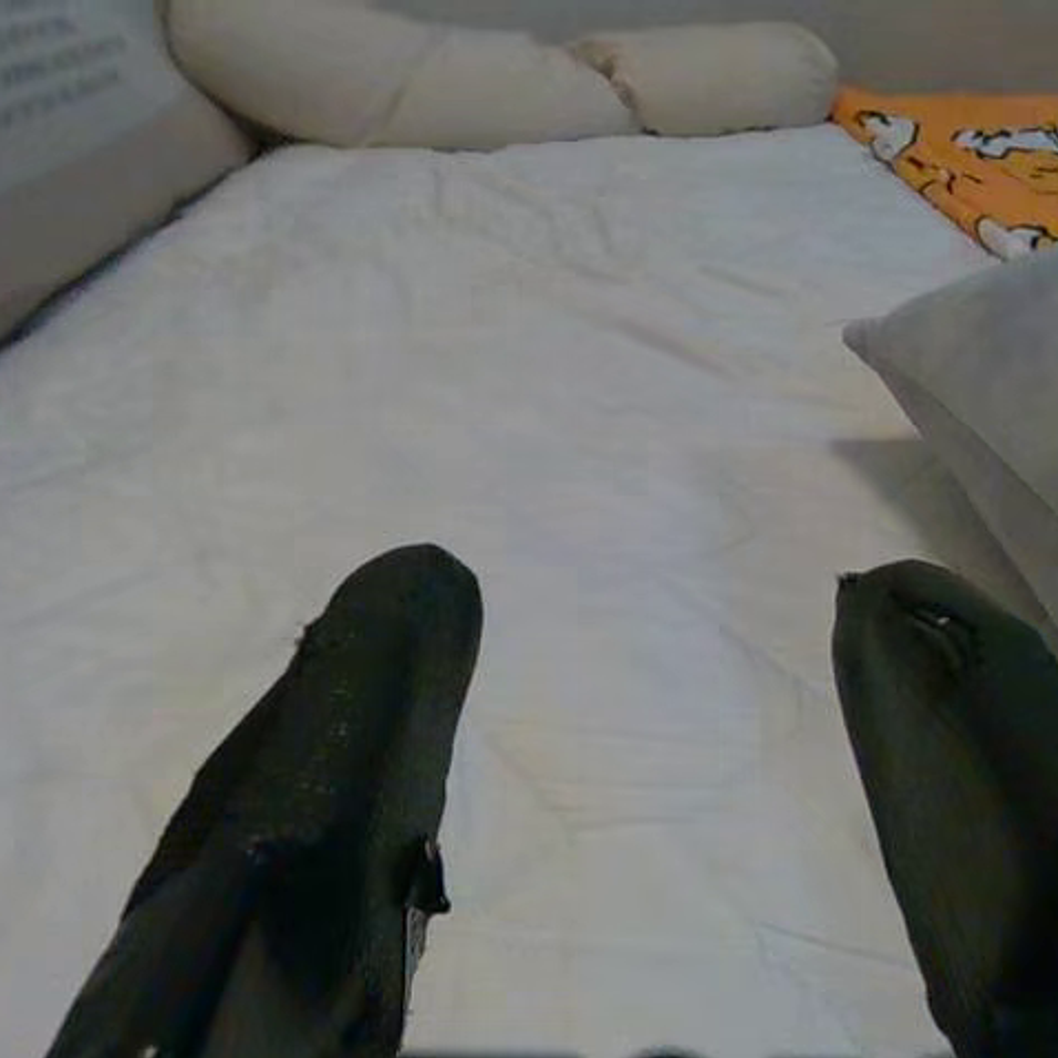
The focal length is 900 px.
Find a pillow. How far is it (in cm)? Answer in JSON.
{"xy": [758, 76], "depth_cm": 99.0}
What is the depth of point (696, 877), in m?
0.277
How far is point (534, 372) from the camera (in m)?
0.558
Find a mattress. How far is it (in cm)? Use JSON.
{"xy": [561, 364], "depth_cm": 56.6}
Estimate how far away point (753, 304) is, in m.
0.637
